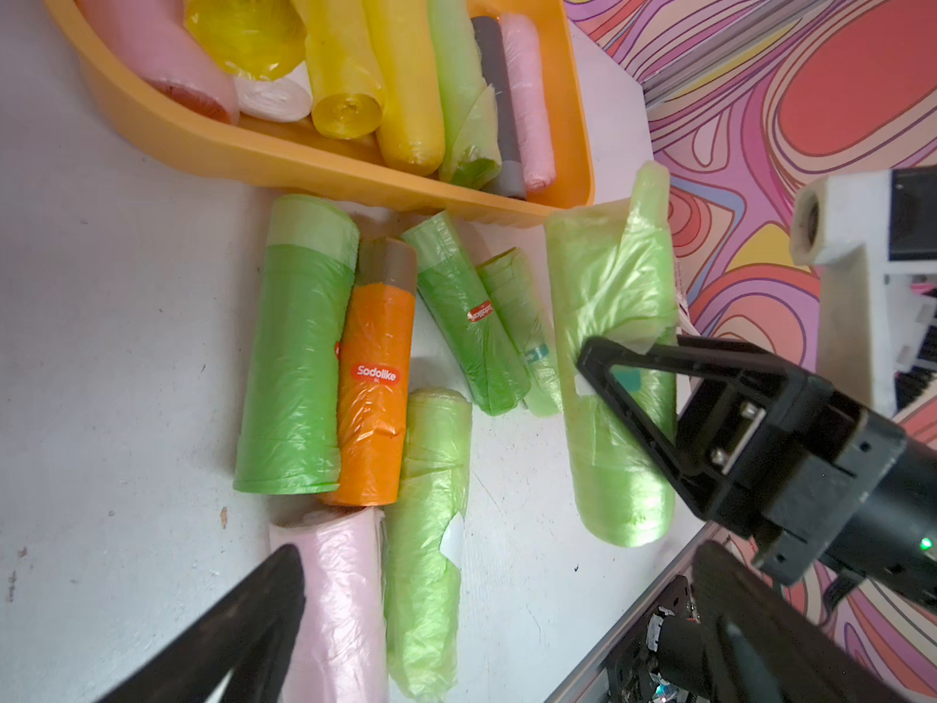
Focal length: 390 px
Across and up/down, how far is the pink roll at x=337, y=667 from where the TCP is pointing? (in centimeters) The offset is 7.4 centimetres left and 12.4 centimetres down.
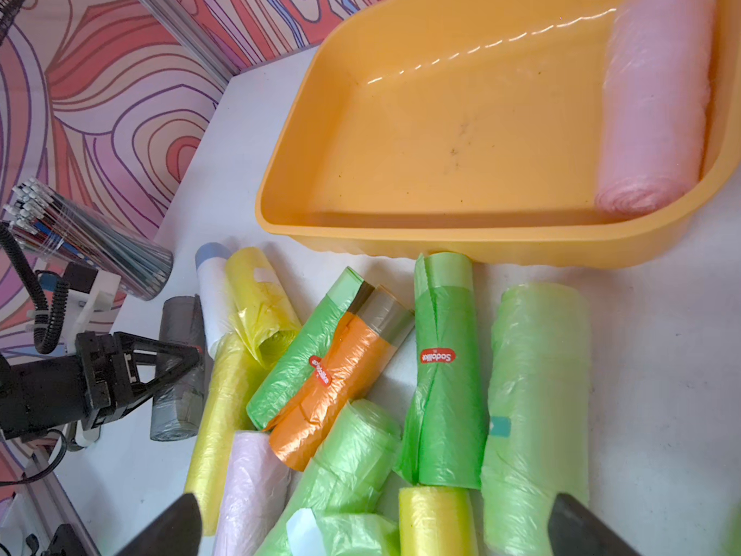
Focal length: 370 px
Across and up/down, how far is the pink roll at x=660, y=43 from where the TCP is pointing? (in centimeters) The offset is 17.6 centimetres right and 12.3 centimetres up.
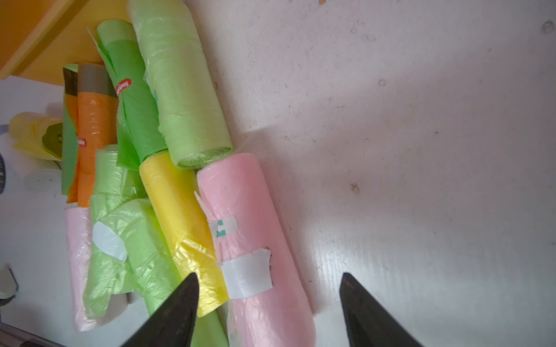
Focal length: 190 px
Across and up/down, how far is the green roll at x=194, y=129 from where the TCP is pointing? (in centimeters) The offset is 5.9 centimetres left and 4.9 centimetres up.
